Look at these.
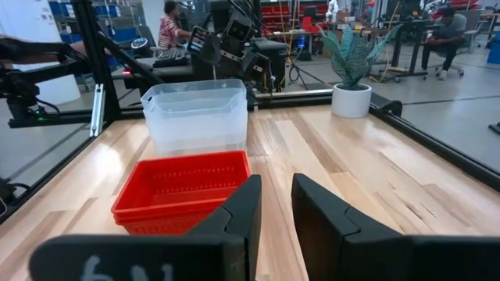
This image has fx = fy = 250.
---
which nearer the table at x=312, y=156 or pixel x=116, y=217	pixel x=116, y=217
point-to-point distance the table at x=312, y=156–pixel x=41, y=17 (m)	3.486
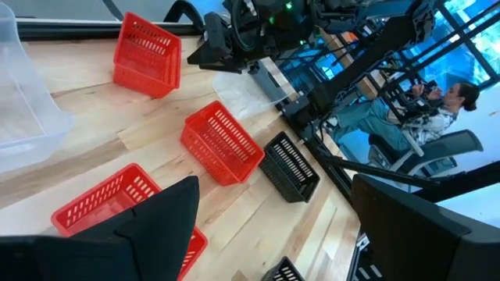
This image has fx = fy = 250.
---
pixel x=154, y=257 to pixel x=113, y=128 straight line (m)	0.393
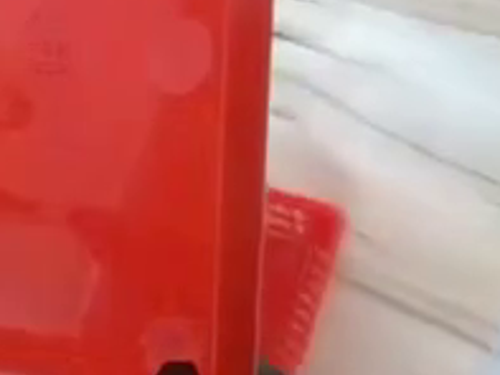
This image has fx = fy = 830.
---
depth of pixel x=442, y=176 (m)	0.426
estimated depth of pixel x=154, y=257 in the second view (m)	0.069
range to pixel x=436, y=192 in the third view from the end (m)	0.404
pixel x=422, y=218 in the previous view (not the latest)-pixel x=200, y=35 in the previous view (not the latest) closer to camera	pixel x=422, y=218 in the previous view (not the latest)
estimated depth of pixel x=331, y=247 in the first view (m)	0.069
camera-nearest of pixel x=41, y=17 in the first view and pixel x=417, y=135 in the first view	pixel x=417, y=135 in the first view
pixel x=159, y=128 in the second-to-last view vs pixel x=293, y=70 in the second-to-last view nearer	pixel x=159, y=128 in the second-to-last view
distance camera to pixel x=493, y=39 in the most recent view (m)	0.435
